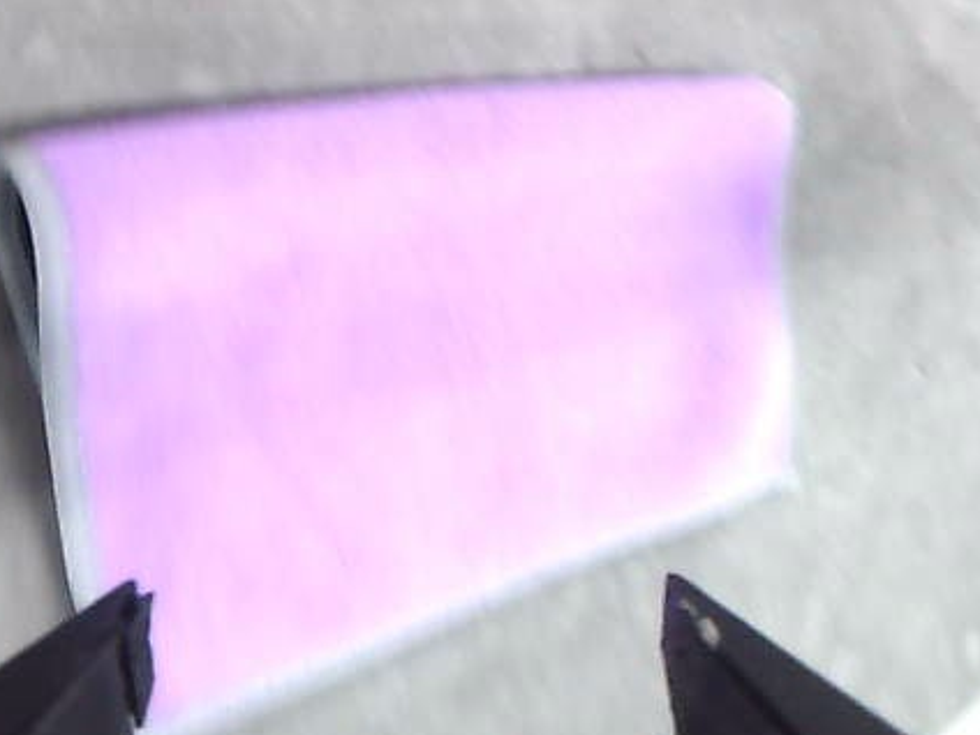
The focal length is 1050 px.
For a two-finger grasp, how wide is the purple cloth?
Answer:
130 mm.
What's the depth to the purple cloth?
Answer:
253 mm.
